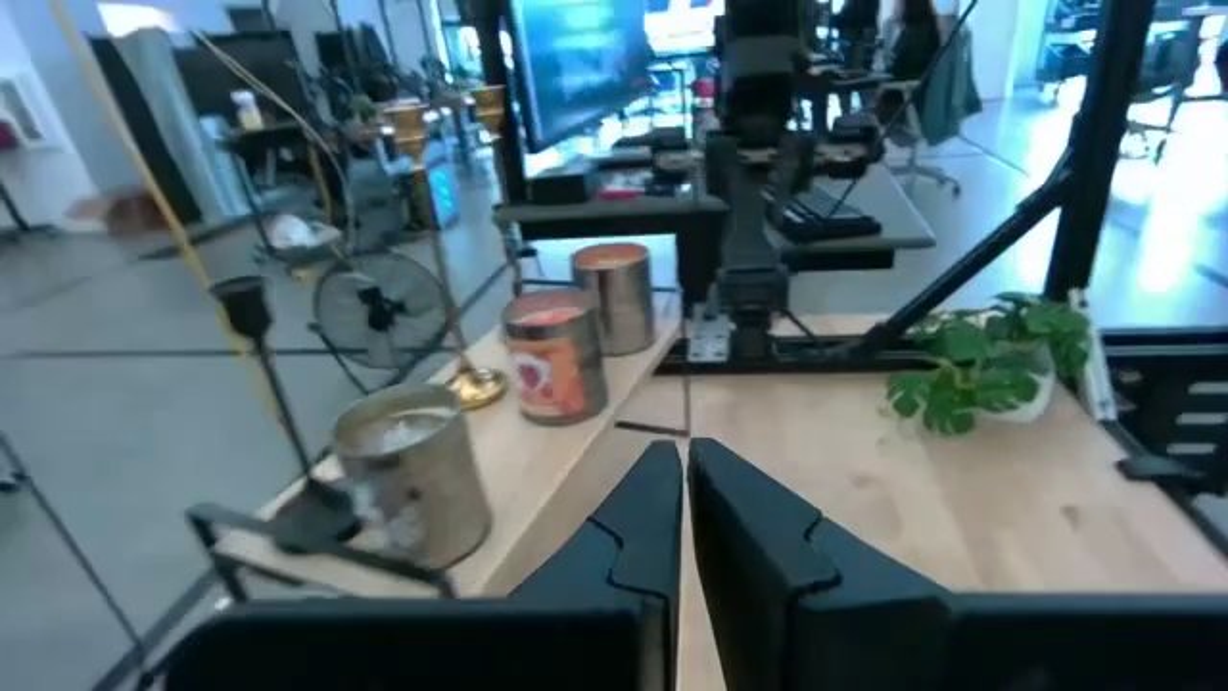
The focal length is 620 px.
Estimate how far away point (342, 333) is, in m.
2.744
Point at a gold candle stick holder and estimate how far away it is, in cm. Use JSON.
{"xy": [480, 382], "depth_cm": 55.4}
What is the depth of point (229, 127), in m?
4.165
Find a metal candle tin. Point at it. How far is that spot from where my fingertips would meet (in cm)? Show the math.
Where the fingertips would meet: at (676, 461), depth ≈ 11.0 cm
Metal candle tin: at (415, 515), depth ≈ 34.9 cm
Ahead = object depth - fingertip depth = 34.9 - 11.0 = 23.9 cm
Right of the fingertips ≈ -12.5 cm
Down from the fingertips ≈ 7.3 cm
Total distance = √(ahead² + right² + down²) = √(23.9² + (-12.5)² + 7.3²) = 27.9 cm
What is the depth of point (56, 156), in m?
5.106
